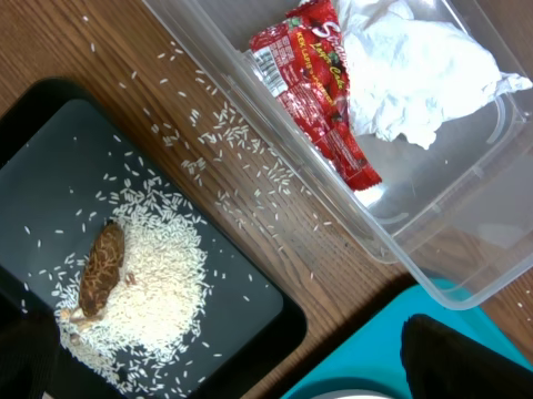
lateral correction for the red wrapper (centimetres) ... 4.5 to the right
Image vertical correction to aim the fingers at the red wrapper ... up
the red wrapper depth along approach from fingertips (centimetres) ... 19.5
